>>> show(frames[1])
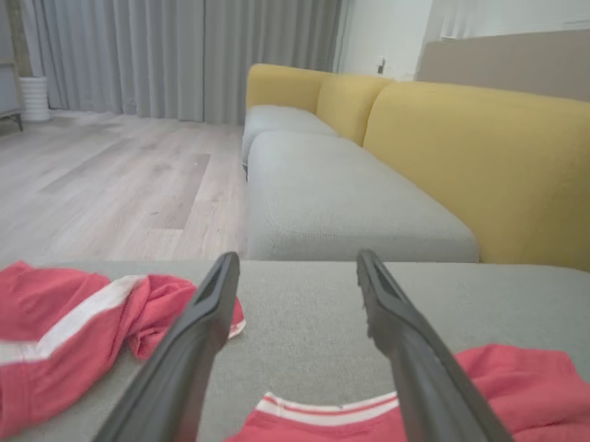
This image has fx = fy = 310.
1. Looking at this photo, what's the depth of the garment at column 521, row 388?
25.3 centimeters.
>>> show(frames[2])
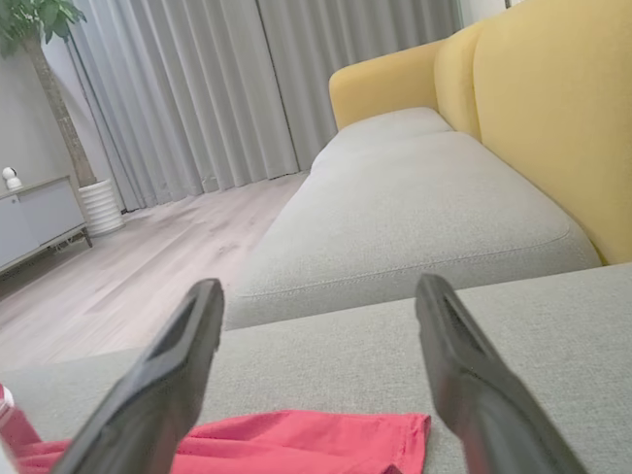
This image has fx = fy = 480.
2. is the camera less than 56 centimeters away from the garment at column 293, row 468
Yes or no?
Yes.
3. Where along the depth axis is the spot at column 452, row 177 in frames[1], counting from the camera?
94.3 centimeters.
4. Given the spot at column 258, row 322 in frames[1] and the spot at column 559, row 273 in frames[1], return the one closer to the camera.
The spot at column 258, row 322 in frames[1].
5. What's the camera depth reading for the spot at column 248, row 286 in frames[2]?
75.3 centimeters.
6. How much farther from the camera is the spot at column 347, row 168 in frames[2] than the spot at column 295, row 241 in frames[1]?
66.9 centimeters.
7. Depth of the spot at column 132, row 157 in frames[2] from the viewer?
419.3 centimeters.
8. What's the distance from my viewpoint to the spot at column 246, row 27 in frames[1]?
328.5 centimeters.
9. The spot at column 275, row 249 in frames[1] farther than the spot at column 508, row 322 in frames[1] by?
28.6 centimeters.
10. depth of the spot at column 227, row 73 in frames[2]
385.8 centimeters.
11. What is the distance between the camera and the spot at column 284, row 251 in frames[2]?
80.6 centimeters.
